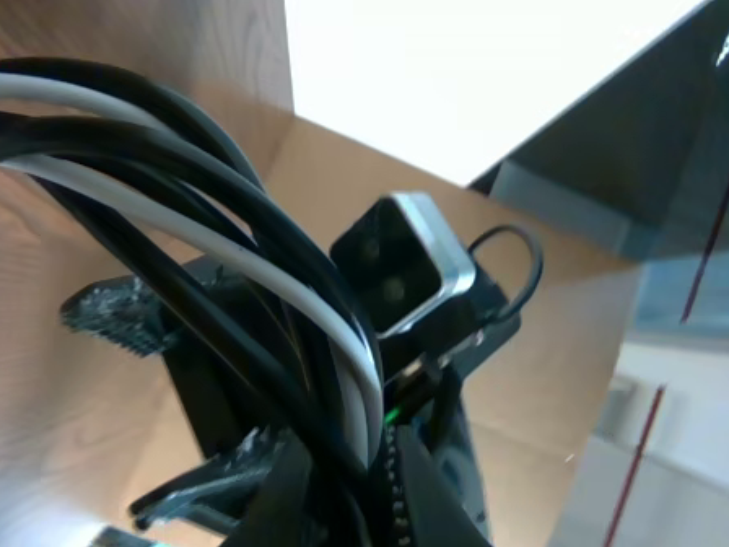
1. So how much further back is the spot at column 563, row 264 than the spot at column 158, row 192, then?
96.8 cm
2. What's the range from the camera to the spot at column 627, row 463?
269.1 cm
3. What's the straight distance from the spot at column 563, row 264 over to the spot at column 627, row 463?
213.1 cm
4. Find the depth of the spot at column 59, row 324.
40.9 cm
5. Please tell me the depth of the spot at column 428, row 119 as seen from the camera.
82.0 cm
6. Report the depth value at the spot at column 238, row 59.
56.4 cm
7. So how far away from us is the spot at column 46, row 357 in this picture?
40.9 cm
